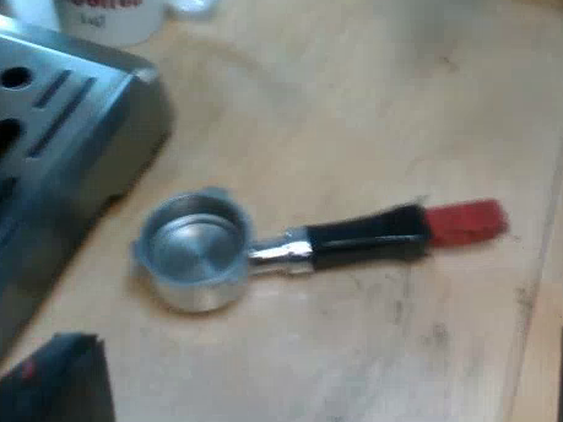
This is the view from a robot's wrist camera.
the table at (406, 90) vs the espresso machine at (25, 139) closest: the espresso machine
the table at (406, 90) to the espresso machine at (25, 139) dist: 26 cm
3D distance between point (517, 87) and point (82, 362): 48 cm
